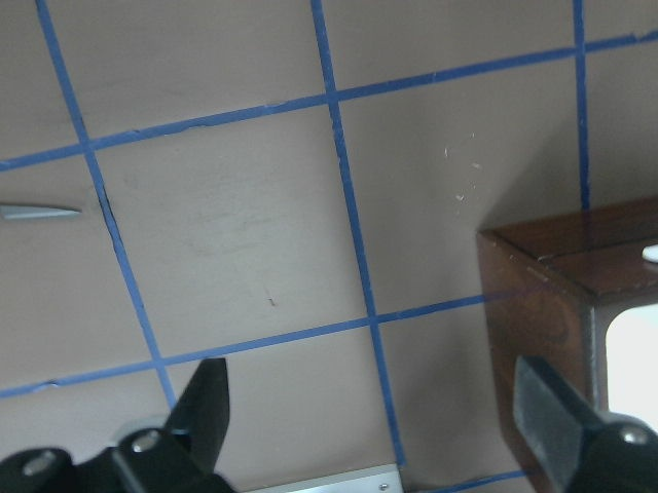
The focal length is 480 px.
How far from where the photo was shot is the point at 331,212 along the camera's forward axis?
481 mm

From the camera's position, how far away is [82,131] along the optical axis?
449mm

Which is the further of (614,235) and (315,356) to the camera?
(315,356)

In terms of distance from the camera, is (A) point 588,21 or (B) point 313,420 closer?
(A) point 588,21

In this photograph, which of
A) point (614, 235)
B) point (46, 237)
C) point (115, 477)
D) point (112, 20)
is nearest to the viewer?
point (115, 477)

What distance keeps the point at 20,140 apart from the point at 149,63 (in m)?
0.144

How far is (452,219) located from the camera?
0.489 meters

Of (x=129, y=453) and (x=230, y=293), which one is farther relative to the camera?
(x=230, y=293)

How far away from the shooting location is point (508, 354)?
460 millimetres

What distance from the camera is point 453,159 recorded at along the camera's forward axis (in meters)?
0.473

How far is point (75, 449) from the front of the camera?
0.540 m

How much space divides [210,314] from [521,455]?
14.03 inches

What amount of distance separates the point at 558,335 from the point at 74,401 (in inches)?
19.39

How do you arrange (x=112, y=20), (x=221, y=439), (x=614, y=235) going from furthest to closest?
(x=112, y=20), (x=614, y=235), (x=221, y=439)

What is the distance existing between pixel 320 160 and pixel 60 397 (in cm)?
38.3

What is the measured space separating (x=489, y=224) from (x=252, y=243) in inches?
9.56

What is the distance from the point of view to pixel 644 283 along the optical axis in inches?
12.07

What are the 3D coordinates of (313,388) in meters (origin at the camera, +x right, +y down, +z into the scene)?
(-0.027, 0.160, 0.533)

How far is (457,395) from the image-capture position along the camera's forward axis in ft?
1.784

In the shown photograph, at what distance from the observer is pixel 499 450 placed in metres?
0.566

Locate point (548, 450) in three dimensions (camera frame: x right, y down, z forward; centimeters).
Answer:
(5.0, 4.9, 11.5)

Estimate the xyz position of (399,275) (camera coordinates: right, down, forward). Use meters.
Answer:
(0.064, 0.032, 0.503)

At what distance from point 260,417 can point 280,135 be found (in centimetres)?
31.2
